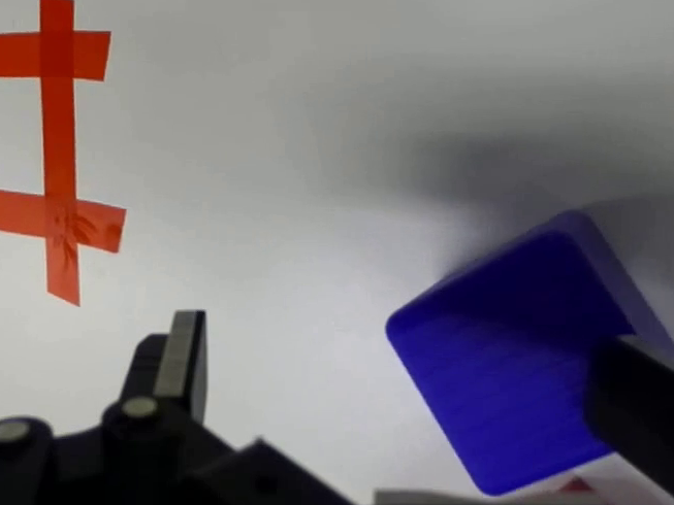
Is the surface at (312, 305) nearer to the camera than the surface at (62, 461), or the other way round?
the surface at (62, 461)
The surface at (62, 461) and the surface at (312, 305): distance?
13.9 centimetres
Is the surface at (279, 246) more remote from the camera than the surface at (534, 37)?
yes
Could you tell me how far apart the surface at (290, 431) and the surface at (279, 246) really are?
6.7 centimetres
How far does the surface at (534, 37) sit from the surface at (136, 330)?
17.7 centimetres
